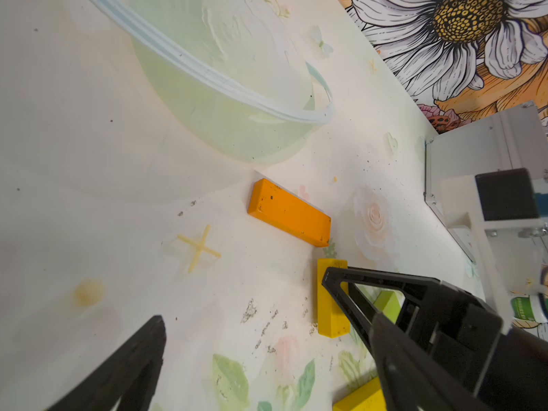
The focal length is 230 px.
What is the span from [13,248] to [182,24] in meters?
0.183

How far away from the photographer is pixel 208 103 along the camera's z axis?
186 mm

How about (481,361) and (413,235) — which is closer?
(481,361)

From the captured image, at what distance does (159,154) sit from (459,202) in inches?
8.28

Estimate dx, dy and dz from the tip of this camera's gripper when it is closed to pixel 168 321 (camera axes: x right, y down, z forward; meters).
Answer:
(-0.063, 0.018, 0.044)

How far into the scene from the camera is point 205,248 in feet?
0.534

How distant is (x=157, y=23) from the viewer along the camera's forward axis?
17.2 cm

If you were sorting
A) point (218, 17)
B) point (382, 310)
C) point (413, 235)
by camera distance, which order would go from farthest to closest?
point (413, 235) → point (382, 310) → point (218, 17)

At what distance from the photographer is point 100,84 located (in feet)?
0.462

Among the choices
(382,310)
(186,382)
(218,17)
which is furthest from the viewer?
(382,310)

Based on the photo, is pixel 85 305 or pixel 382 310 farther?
pixel 382 310

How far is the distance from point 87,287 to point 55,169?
0.061m

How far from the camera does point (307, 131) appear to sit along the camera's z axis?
10.21 inches

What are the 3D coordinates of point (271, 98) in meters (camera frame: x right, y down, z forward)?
(-0.003, -0.103, 0.233)

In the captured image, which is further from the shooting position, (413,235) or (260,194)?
(413,235)

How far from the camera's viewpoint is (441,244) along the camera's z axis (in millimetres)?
442

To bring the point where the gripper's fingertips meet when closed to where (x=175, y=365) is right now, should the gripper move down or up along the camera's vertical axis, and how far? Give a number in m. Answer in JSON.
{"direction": "down", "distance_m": 0.041}

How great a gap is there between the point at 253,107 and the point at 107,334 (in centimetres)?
19.0

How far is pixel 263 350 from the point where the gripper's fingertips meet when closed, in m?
0.096

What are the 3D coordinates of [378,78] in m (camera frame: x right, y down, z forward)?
(0.189, -0.217, 0.416)

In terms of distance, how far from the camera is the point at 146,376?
0.276 feet

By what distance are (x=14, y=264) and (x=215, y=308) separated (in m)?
0.104

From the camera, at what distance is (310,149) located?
0.255 metres

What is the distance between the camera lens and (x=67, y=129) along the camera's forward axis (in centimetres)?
12.7

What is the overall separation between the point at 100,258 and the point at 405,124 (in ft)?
1.688

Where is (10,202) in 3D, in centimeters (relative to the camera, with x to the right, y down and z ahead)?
(-12.6, -0.1, 10.9)

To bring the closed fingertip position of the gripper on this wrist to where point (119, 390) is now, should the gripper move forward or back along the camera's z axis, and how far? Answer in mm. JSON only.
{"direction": "back", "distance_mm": 28}
